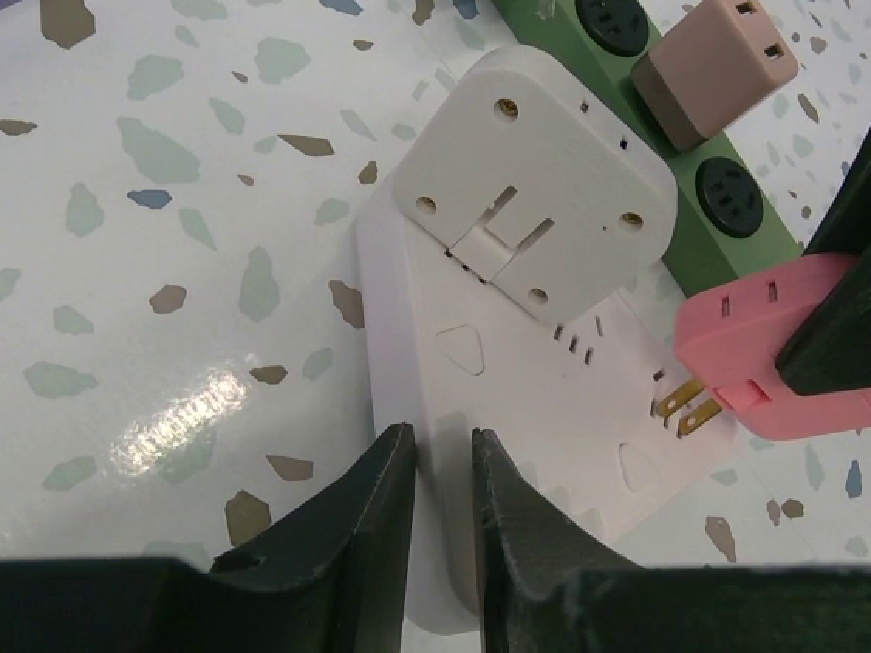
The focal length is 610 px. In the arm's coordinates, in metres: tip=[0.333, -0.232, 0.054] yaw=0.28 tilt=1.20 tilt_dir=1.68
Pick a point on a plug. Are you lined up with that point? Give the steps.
Plug: at (775, 350)
Going straight down, the gripper lands at: (442, 438)
Error right in the image ~ 0.083 m
Error up in the image ~ 0.025 m
Image right, in the arm's axes = (cos(yaw), sin(yaw)) = (cos(0.28), sin(0.28)) = (0.961, 0.276)
Image up, in the arm's axes = (-sin(yaw), cos(yaw)) = (-0.276, 0.961)
Move = error right * image right + error up * image up = 0.083 * (0.961, 0.276) + 0.025 * (-0.276, 0.961) = (0.073, 0.047) m
Goal = tip + move = (0.333, -0.232) + (0.073, 0.047) = (0.406, -0.185) m
Length of the move = sqrt(0.073**2 + 0.047**2) = 0.087 m
Lined up (within 0.02 m)? 0.087 >= 0.02, so no
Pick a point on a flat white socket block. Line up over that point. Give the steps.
Flat white socket block: at (497, 365)
Going straight down, the gripper lands at: (442, 438)
Error right in the image ~ 0.018 m
Error up in the image ~ 0.022 m
Image right, in the arm's axes = (cos(yaw), sin(yaw)) = (cos(0.28), sin(0.28)) = (0.961, 0.276)
Image up, in the arm's axes = (-sin(yaw), cos(yaw)) = (-0.276, 0.961)
Move = error right * image right + error up * image up = 0.018 * (0.961, 0.276) + 0.022 * (-0.276, 0.961) = (0.011, 0.026) m
Goal = tip + move = (0.333, -0.232) + (0.011, 0.026) = (0.344, -0.206) m
Length of the move = sqrt(0.011**2 + 0.026**2) = 0.028 m
Lined up already (within 0.02 m)? 0.028 >= 0.02, so no
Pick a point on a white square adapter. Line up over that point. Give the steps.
White square adapter: at (528, 195)
Going straight down, the gripper lands at: (442, 438)
Error right in the image ~ 0.011 m
Error up in the image ~ 0.056 m
Image right, in the arm's axes = (cos(yaw), sin(yaw)) = (cos(0.28), sin(0.28)) = (0.961, 0.276)
Image up, in the arm's axes = (-sin(yaw), cos(yaw)) = (-0.276, 0.961)
Move = error right * image right + error up * image up = 0.011 * (0.961, 0.276) + 0.056 * (-0.276, 0.961) = (-0.005, 0.057) m
Goal = tip + move = (0.333, -0.232) + (-0.005, 0.057) = (0.328, -0.175) m
Length of the move = sqrt((-0.005)**2 + 0.057**2) = 0.057 m
Lined up already (within 0.02 m)? 0.057 >= 0.02, so no
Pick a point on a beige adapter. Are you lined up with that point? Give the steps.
Beige adapter: at (721, 64)
Going straight down, the gripper lands at: (442, 438)
Error right in the image ~ 0.095 m
Error up in the image ~ 0.134 m
Image right, in the arm's axes = (cos(yaw), sin(yaw)) = (cos(0.28), sin(0.28)) = (0.961, 0.276)
Image up, in the arm's axes = (-sin(yaw), cos(yaw)) = (-0.276, 0.961)
Move = error right * image right + error up * image up = 0.095 * (0.961, 0.276) + 0.134 * (-0.276, 0.961) = (0.054, 0.155) m
Goal = tip + move = (0.333, -0.232) + (0.054, 0.155) = (0.387, -0.077) m
Length of the move = sqrt(0.054**2 + 0.155**2) = 0.164 m
Lined up (within 0.02 m)? 0.164 >= 0.02, so no
